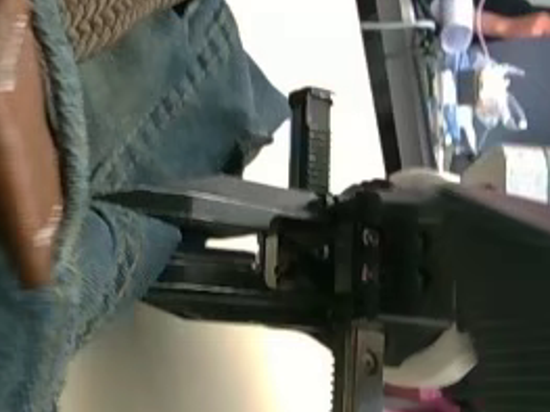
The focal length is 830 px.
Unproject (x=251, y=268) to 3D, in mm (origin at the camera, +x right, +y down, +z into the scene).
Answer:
(-6, 15, 207)

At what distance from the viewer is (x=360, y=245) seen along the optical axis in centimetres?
20.0

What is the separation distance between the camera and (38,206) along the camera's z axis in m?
0.08

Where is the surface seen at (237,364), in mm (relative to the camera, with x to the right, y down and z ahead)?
(-13, 53, 281)

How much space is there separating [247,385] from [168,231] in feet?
0.35

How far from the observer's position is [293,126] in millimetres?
268

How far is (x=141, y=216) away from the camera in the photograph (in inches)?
7.24

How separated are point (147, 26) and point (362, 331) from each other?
0.09 metres

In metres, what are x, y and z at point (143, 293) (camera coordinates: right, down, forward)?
(-0.031, 0.021, 0.193)

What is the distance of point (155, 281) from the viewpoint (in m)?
0.20

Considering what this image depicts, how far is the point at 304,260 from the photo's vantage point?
20.4 cm

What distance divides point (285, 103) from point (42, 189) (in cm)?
20.2

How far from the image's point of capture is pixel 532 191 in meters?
0.21

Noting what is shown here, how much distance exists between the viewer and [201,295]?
0.20 metres

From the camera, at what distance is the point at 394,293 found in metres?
0.20

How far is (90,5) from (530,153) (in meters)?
0.12

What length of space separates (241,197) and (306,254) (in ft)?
0.07
